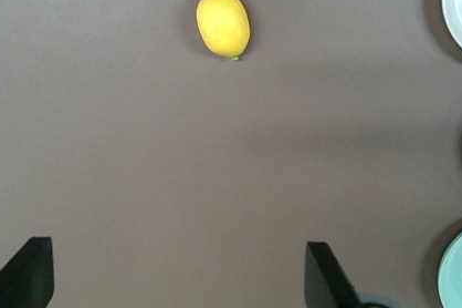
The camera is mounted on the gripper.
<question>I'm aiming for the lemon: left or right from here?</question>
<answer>Right</answer>
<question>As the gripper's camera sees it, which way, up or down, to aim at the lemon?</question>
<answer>Up</answer>
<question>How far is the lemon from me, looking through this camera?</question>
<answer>512 mm</answer>
